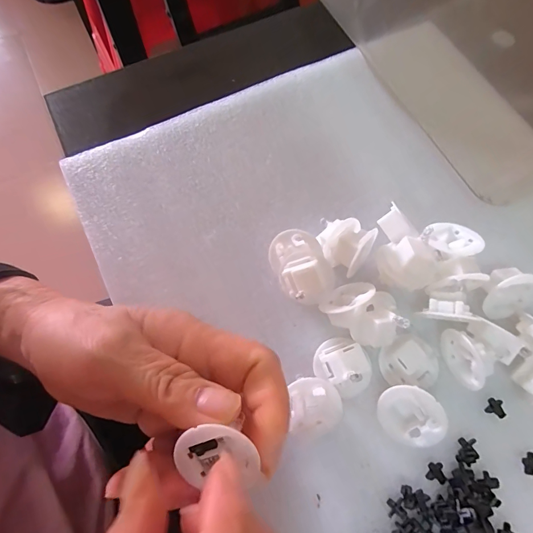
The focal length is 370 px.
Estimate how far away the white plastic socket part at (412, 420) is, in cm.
19.5
